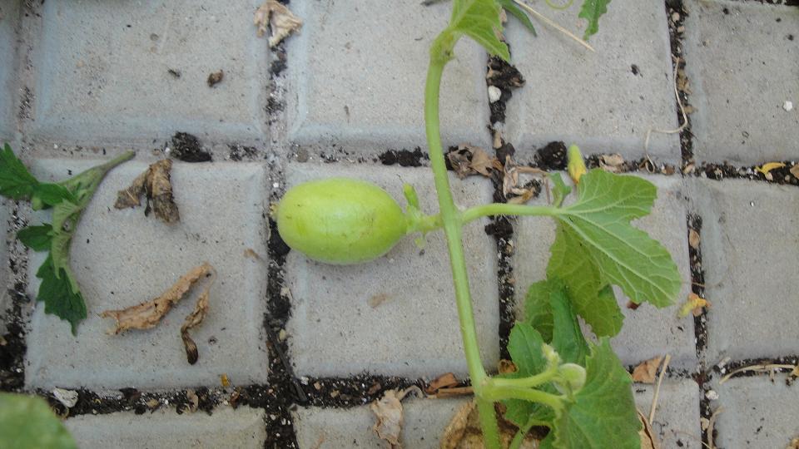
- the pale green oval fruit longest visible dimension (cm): 5.5
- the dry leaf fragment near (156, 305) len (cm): 5.5
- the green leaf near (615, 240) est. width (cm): 6.2
